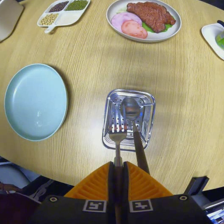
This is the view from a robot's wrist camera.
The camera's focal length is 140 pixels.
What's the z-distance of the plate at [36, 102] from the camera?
approximately 12.4 inches
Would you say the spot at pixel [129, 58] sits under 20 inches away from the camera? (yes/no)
yes
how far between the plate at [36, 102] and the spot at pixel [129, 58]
approximately 10.2 inches
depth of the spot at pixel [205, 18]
approximately 10.3 inches
